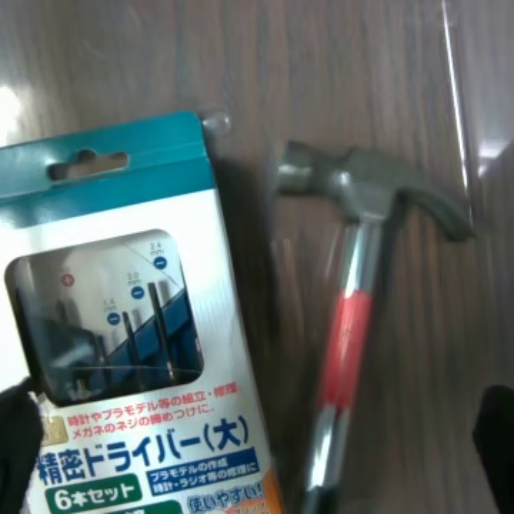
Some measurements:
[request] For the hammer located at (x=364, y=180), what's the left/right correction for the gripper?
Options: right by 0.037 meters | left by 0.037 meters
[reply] right by 0.037 meters
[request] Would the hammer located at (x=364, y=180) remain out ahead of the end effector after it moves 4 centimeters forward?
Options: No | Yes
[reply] Yes
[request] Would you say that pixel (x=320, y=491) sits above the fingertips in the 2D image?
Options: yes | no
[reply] no
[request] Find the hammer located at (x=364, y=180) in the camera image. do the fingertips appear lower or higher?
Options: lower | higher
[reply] lower
